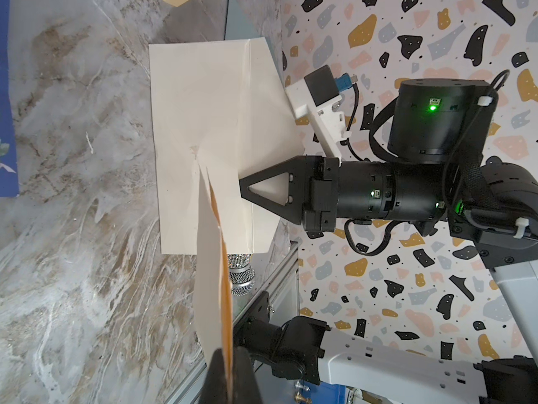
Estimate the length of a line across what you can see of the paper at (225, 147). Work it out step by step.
Physical size ≈ 16.0 cm
Opposite edges: (155, 151), (301, 143)
Size in pixels = √((301 − 155)² + (151 − 143)²) = 146 px
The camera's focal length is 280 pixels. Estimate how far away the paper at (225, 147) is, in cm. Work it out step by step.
Distance from the camera = focal length × physical size / size in pixels = 280 × 16.0 / 146 = 30.7 cm
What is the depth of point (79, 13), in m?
0.238
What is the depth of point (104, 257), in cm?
27.3
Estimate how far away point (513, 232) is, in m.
0.221
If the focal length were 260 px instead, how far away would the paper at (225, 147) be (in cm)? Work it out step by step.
Distance from the camera = focal length × physical size / size in pixels = 260 × 16.0 / 146 = 28.5 cm
